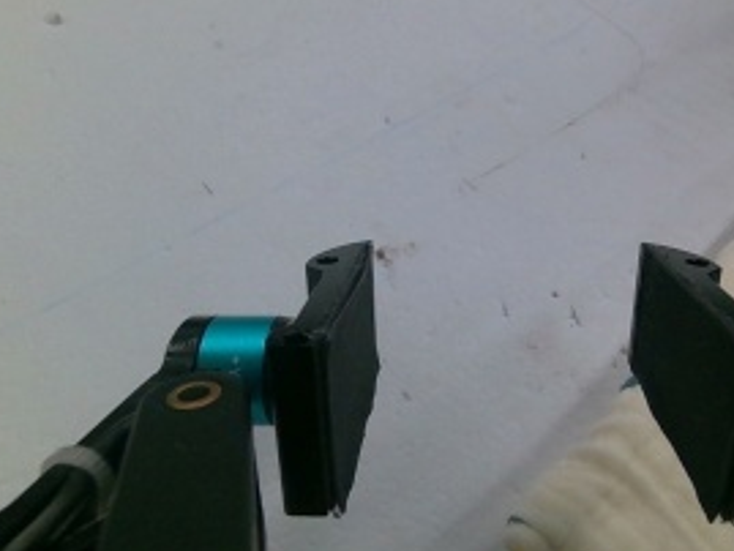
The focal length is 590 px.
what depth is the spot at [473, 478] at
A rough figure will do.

14 cm.

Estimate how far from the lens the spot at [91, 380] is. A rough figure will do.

15 cm.

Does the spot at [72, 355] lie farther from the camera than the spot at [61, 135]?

No.

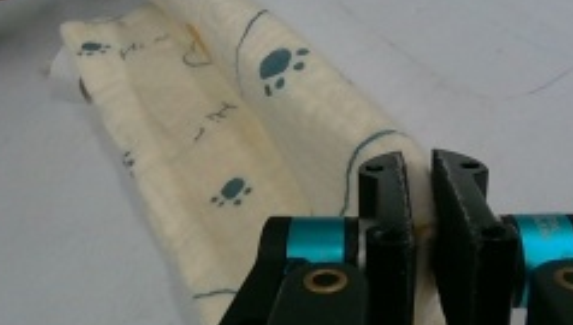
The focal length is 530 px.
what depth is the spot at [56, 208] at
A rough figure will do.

25 cm.

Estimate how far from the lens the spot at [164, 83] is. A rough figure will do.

27 cm.

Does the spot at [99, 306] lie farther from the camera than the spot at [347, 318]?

Yes.

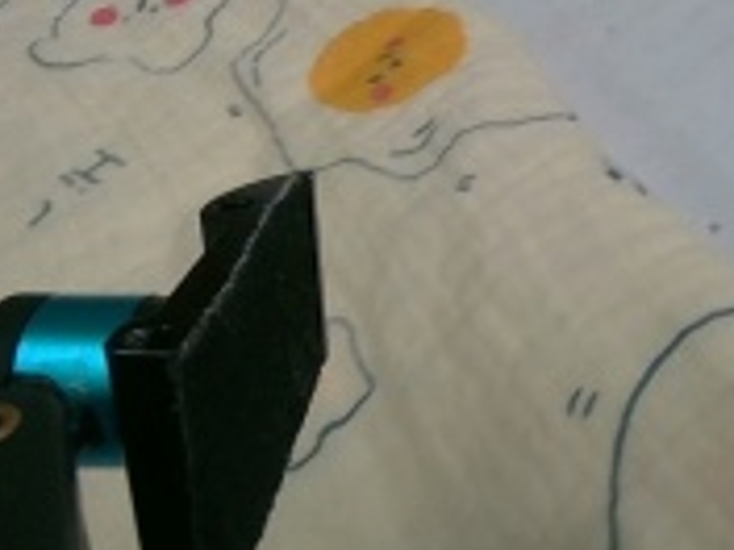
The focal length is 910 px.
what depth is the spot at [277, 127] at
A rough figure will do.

20 cm.

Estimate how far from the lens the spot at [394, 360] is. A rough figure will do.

16 cm.

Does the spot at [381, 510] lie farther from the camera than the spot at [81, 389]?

Yes.

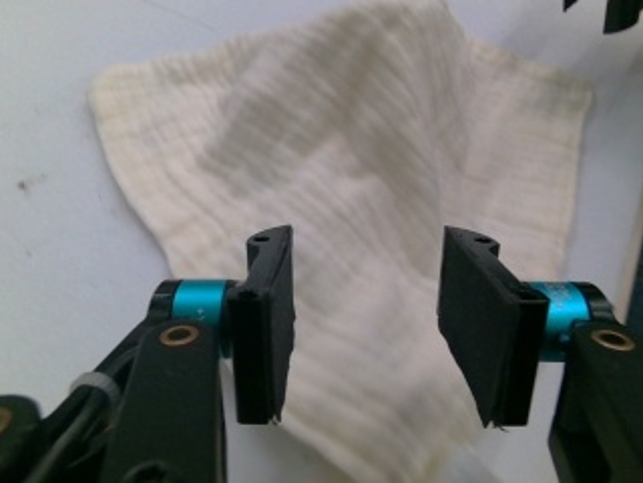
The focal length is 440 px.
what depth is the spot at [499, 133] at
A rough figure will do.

25 cm.

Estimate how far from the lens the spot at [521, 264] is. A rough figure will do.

20 cm.

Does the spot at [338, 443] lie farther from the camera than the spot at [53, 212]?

No.

